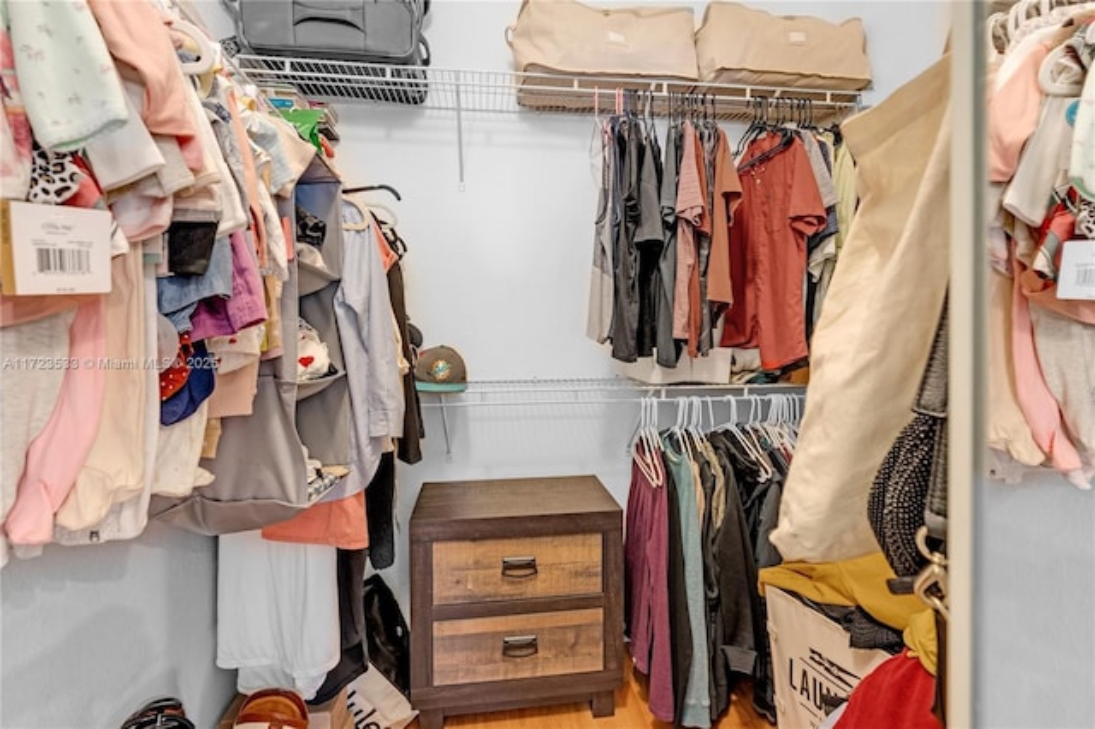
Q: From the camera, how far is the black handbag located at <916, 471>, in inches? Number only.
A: 42.1
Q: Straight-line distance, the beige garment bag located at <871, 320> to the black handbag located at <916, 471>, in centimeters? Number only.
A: 24.4
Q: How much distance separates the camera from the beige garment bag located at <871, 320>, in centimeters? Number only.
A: 109.7
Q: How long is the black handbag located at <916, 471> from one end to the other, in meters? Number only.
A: 0.426
